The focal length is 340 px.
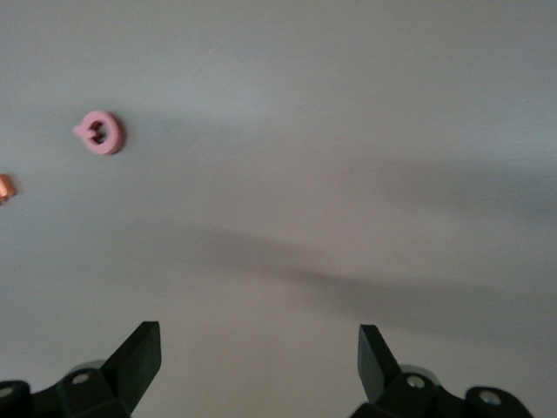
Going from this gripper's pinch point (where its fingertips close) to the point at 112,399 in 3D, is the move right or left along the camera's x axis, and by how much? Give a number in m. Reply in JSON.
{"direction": "left", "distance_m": 0.034}

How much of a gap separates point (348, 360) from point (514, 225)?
0.492ft

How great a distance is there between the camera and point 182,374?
0.30 meters

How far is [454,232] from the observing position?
0.729 ft

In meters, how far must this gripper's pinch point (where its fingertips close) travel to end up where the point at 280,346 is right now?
0.11

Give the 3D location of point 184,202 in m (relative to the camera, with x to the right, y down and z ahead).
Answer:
(-0.076, -0.008, 0.263)

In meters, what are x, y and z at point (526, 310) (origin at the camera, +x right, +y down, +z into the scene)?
(0.162, 0.065, 0.221)

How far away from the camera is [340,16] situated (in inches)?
8.38

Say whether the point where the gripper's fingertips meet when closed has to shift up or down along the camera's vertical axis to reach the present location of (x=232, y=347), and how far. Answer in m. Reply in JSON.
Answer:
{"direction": "down", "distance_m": 0.050}

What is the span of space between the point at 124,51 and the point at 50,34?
68 millimetres

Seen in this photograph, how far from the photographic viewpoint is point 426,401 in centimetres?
9.6

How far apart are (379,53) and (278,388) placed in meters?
0.26

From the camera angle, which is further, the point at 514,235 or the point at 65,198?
the point at 65,198

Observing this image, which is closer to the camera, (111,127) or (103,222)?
(111,127)

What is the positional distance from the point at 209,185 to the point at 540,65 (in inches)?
8.81

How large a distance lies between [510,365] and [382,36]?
237mm

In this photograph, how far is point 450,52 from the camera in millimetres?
203

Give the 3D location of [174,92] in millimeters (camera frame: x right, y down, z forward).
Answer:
(-79, -89, 248)

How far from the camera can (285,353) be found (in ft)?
0.88

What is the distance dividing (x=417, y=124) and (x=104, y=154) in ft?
0.78

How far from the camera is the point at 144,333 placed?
136mm

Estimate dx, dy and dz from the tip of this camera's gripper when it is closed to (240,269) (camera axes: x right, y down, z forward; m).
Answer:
(-0.021, -0.018, 0.099)

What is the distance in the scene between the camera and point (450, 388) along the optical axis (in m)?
0.24

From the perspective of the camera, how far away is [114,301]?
29.8 cm

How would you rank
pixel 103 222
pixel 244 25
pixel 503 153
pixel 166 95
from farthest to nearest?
pixel 103 222
pixel 166 95
pixel 244 25
pixel 503 153

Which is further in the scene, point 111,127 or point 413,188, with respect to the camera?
point 111,127

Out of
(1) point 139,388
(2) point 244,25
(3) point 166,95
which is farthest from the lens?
(3) point 166,95
